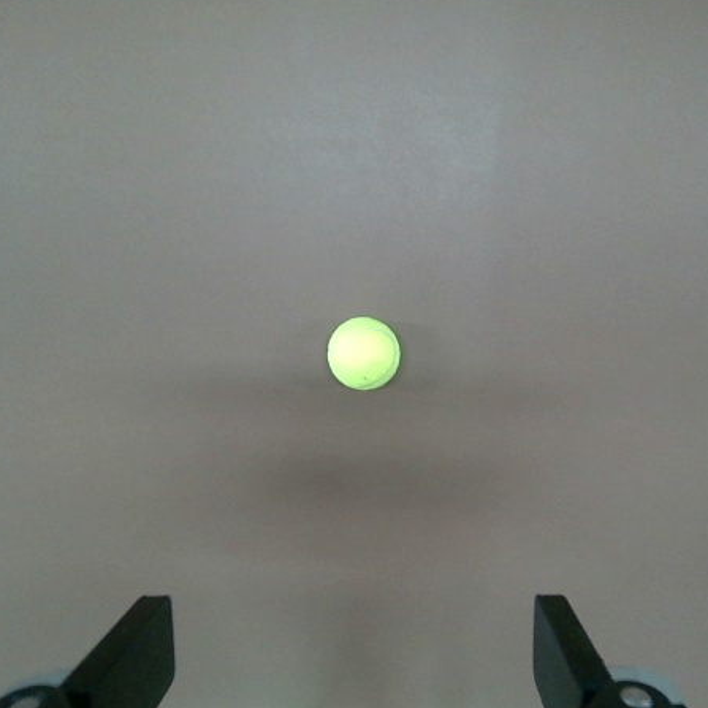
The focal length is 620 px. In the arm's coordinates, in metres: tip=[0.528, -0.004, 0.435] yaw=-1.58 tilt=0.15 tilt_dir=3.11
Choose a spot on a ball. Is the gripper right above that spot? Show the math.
Ball: pixel (363, 352)
Where the gripper would land: (384, 341)
Error right in the image ≈ -0.018 m
Error up in the image ≈ -0.009 m
Image right, in the arm's axes = (cos(yaw), sin(yaw)) = (cos(-1.58), sin(-1.58)) = (-0.009, -1.000)
Image up, in the arm's axes = (-sin(yaw), cos(yaw)) = (1.000, -0.009)
Move = error right × image right + error up × image up = -0.018 × (-0.009, -1.000) + (-0.009) × (1.000, -0.009) = (-0.009, 0.018) m
Target = tip + move = (0.528, -0.004) + (-0.009, 0.018) = (0.519, 0.014) m
Length of the move = √((-0.009)² + 0.018²) = 0.02012 m
Lined up (within 0.02 m)? 0.02012 ≥ 0.02, so no
